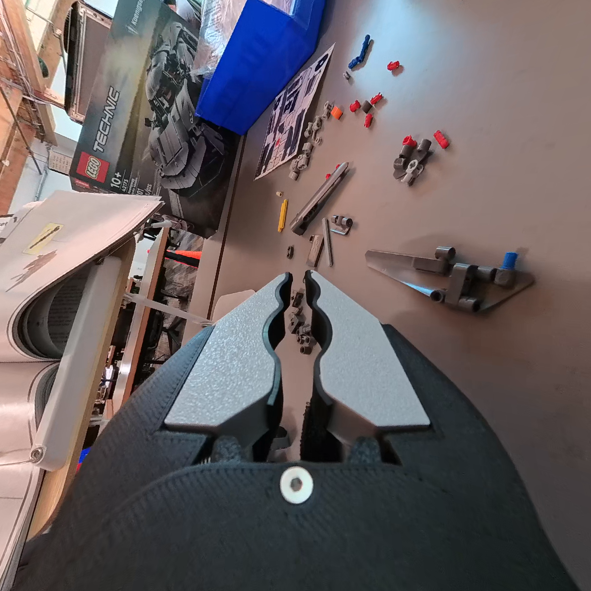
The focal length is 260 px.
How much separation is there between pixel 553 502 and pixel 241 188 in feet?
1.824

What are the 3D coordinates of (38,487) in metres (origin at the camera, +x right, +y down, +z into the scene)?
(-0.226, 0.170, 0.232)

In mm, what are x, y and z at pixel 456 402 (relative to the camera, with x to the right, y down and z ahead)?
(42, 28, 67)

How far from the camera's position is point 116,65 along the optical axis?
0.486 metres

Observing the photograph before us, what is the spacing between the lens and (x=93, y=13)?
64.9 cm

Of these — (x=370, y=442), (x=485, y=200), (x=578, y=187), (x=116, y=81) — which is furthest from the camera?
(x=116, y=81)

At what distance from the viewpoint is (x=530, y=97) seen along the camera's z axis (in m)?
0.143

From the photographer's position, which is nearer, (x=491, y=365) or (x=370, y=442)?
(x=370, y=442)

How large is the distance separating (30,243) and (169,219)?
263 millimetres

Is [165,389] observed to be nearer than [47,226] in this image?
Yes

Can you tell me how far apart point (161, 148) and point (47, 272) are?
37.3 centimetres

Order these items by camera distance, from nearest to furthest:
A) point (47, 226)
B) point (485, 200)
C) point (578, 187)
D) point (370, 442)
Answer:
point (370, 442), point (578, 187), point (485, 200), point (47, 226)

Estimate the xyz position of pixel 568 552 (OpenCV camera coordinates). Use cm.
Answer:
(10.2, 9.5, 9.4)

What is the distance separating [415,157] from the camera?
0.628 feet

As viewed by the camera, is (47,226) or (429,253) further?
(47,226)

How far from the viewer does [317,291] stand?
0.115m

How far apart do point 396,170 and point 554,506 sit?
0.207 meters

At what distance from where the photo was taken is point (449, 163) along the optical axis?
17.2cm

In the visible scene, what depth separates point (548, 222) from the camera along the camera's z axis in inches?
4.85

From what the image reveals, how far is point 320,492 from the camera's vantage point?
47 millimetres

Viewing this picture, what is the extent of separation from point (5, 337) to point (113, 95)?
476 mm

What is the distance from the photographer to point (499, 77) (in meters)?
0.159

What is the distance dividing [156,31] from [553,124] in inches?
27.07
